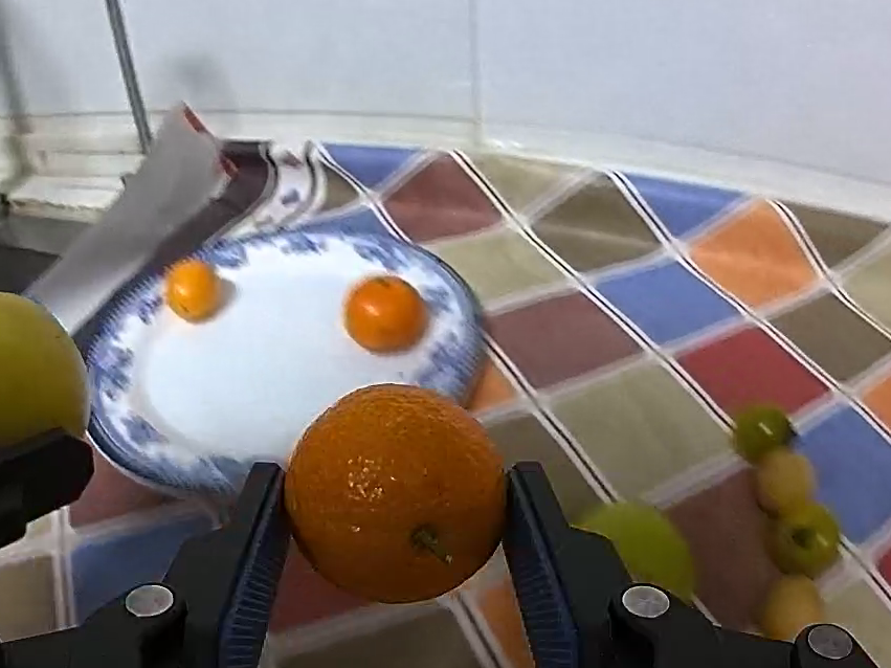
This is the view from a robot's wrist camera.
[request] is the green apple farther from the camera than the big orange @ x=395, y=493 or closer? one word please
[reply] farther
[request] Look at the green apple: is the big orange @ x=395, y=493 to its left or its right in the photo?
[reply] left
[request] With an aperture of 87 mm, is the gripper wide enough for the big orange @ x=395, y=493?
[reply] yes
